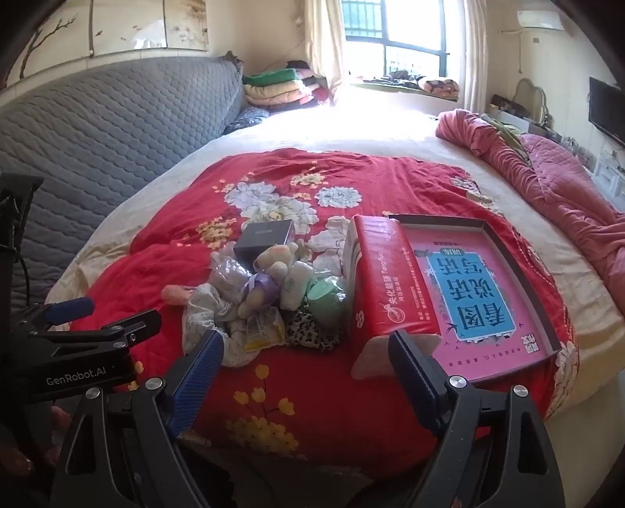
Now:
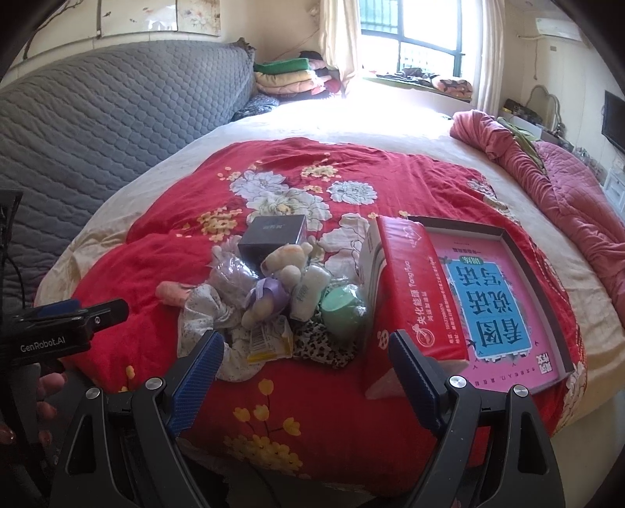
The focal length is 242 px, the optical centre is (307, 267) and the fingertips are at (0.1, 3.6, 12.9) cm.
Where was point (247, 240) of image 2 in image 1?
[241, 244]
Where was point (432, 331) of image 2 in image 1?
[402, 309]
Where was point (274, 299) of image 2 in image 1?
[265, 290]
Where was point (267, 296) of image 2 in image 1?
[258, 287]
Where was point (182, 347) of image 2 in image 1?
[186, 339]
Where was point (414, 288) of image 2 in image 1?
[386, 274]
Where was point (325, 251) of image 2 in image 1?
[313, 251]
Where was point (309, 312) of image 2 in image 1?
[297, 302]
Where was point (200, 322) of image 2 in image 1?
[202, 316]
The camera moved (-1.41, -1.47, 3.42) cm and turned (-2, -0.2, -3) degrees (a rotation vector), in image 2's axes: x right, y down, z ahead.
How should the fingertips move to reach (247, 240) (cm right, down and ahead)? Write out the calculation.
Same point in image 1: (241, 244)
Lens distortion: small
Corrected for the turn = (241, 244) rotated by (2, 0.2, 3) degrees = (243, 232)
Disparity in y = 232 − 240 = -8 px, too small to triangulate
Depth ≈ 28.7 cm
Right of the camera ≈ -7.3 cm
Down from the camera ≈ -3.3 cm
Offset = (right, down, depth) − fingertips = (-7.3, -3.3, 28.7) − (0.1, 3.6, 12.9) = (-7.4, -6.9, 15.8) cm
Would the fingertips close on that exact spot? no
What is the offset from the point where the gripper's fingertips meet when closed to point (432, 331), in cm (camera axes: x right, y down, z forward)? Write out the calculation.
Same point in image 1: (402, 309)
Lens distortion: too large to triangulate
Depth ≈ 16.4 cm
Right of the camera ≈ 9.6 cm
Down from the camera ≈ 4.9 cm
Offset = (right, down, depth) − fingertips = (9.6, 4.9, 16.4) − (0.1, 3.6, 12.9) = (9.5, 1.3, 3.5) cm
Would the fingertips close on that exact spot? no
